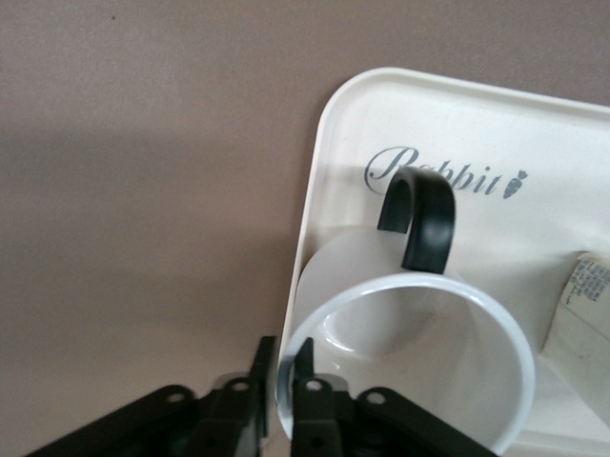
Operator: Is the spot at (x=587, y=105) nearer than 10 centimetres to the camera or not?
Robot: no
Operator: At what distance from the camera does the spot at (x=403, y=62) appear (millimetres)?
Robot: about 186 millimetres
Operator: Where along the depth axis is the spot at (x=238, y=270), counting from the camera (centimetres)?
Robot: about 21.7 centimetres
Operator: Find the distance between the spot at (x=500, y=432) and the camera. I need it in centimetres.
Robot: about 14.3 centimetres
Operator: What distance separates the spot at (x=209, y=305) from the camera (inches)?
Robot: about 8.8 inches
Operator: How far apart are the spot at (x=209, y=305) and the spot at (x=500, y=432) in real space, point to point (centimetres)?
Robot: about 16.1 centimetres
